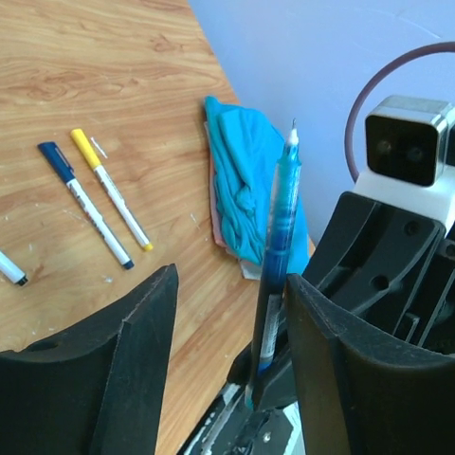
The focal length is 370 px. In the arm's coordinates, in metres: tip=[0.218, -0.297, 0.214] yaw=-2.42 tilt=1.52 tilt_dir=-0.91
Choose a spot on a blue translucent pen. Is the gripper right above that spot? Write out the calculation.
Blue translucent pen: at (285, 185)
Spot straight below the gripper: (229, 276)
Offset right in the picture: about -0.018 m (measured parallel to the ground, though from here the point appears right of the landing spot)
Offset up in the picture: about 0.013 m
Picture right, in the arm's axes = (cos(yaw), sin(yaw)) = (cos(-2.42), sin(-2.42)) = (-0.751, -0.661)
Picture up, in the arm's axes = (-sin(yaw), cos(yaw)) = (0.661, -0.751)
Move = offset right * picture right + offset up * picture up = -0.018 * (-0.751, -0.661) + 0.013 * (0.661, -0.751) = (0.022, 0.002) m
Goal = tip + move = (0.218, -0.297) + (0.022, 0.002) = (0.240, -0.295) m
Distance to move = sqrt(0.022^2 + 0.002^2) = 0.022 m
Lined up (within 0.02 m)? 0.022 >= 0.02, so no
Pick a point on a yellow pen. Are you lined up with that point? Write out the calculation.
Yellow pen: at (79, 137)
Spot straight below the gripper: (229, 276)
Offset right in the picture: about -0.019 m
Offset up in the picture: about 0.213 m
Picture right, in the arm's axes = (cos(yaw), sin(yaw)) = (cos(-2.42), sin(-2.42)) = (-0.751, -0.661)
Picture up, in the arm's axes = (-sin(yaw), cos(yaw)) = (0.661, -0.751)
Move = offset right * picture right + offset up * picture up = -0.019 * (-0.751, -0.661) + 0.213 * (0.661, -0.751) = (0.155, -0.147) m
Goal = tip + move = (0.218, -0.297) + (0.155, -0.147) = (0.373, -0.444) m
Distance to move = sqrt(0.155^2 + (-0.147)^2) = 0.214 m
Lined up (within 0.02 m)? 0.214 >= 0.02, so no
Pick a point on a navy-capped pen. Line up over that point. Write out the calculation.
Navy-capped pen: at (49, 149)
Spot straight below the gripper: (229, 276)
Offset right in the picture: about -0.039 m
Offset up in the picture: about 0.180 m
Picture right, in the arm's axes = (cos(yaw), sin(yaw)) = (cos(-2.42), sin(-2.42)) = (-0.751, -0.661)
Picture up, in the arm's axes = (-sin(yaw), cos(yaw)) = (0.661, -0.751)
Move = offset right * picture right + offset up * picture up = -0.039 * (-0.751, -0.661) + 0.180 * (0.661, -0.751) = (0.148, -0.109) m
Goal = tip + move = (0.218, -0.297) + (0.148, -0.109) = (0.366, -0.406) m
Distance to move = sqrt(0.148^2 + (-0.109)^2) = 0.184 m
Lined up before the move (within 0.02 m)? 0.184 >= 0.02, so no
